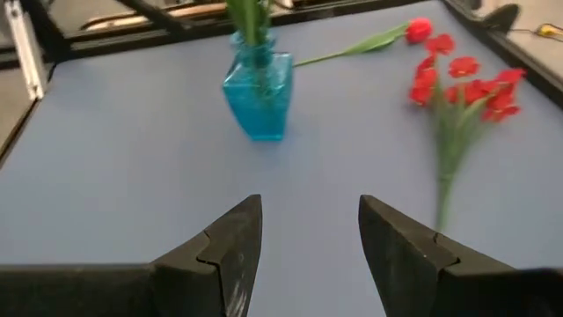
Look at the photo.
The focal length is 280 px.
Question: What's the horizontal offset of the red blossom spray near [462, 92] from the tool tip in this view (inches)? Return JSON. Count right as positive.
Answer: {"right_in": 8.5}

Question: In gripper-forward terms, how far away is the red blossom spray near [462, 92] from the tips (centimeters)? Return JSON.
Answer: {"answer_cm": 27.5}

